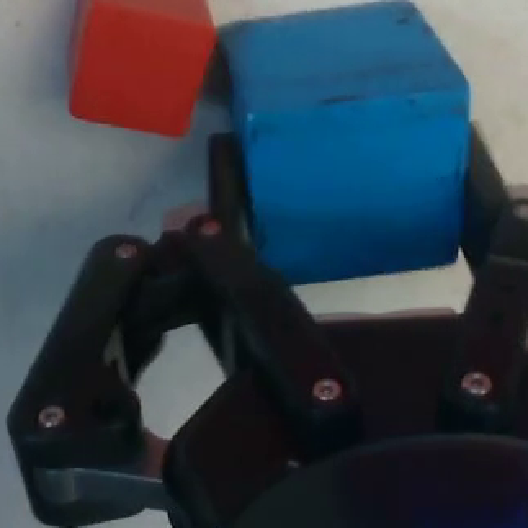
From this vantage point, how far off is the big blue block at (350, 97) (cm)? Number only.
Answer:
20.8
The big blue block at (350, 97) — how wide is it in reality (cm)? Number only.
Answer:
4.8
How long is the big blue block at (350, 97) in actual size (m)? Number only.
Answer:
0.068
